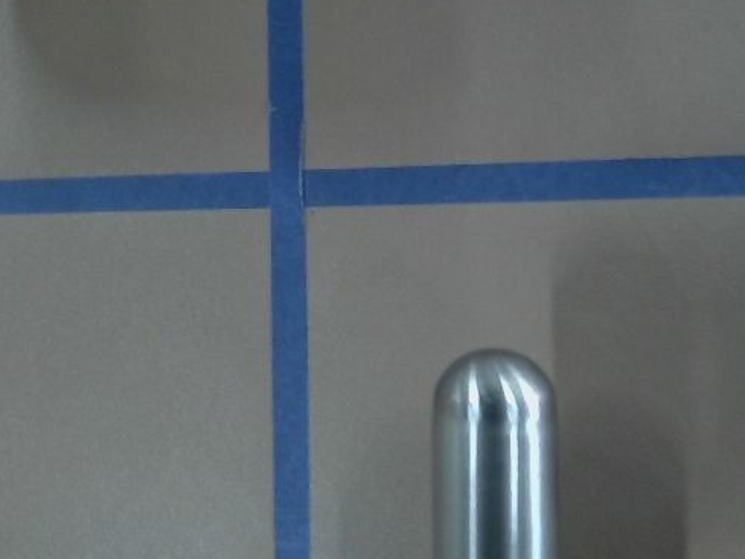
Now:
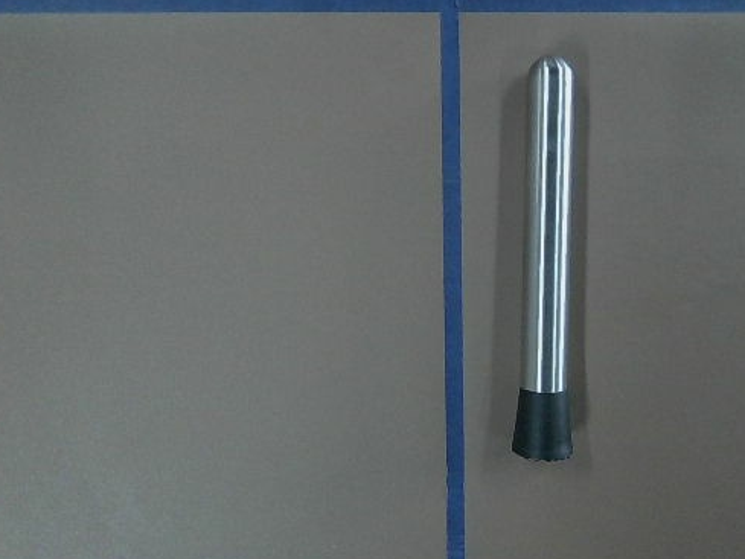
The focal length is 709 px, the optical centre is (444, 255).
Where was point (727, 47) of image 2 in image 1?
out of view
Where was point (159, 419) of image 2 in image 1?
out of view
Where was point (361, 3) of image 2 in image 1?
[127, 196]
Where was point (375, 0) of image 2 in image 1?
[151, 189]
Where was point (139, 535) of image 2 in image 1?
out of view
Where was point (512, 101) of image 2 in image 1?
[413, 385]
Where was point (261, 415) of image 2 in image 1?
out of view
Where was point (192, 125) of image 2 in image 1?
out of view
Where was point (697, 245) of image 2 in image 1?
out of view
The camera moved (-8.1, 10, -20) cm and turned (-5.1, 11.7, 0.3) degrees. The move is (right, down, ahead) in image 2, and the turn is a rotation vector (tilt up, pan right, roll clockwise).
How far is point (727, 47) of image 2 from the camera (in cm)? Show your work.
Same point in image 1: out of view, so can't triangulate
Depth ≈ 38.1 cm
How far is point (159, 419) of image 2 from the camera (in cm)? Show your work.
Same point in image 1: out of view, so can't triangulate
Depth ≈ 38.3 cm
